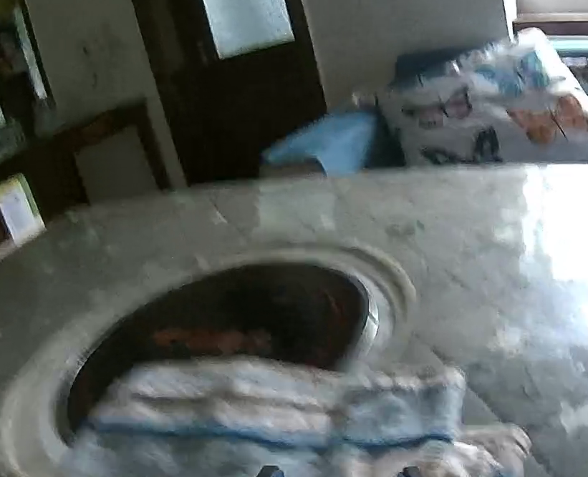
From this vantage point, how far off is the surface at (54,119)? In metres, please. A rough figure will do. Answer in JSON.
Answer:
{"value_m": 2.77}
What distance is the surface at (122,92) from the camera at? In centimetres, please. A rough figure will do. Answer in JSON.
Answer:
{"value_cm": 263}
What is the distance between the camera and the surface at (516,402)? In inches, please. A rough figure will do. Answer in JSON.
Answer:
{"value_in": 9}
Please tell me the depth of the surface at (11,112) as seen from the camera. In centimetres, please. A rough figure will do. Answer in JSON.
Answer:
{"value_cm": 322}
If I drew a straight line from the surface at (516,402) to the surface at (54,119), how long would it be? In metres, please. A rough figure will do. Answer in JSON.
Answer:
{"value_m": 3.04}
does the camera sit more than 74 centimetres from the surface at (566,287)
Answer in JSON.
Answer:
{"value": false}
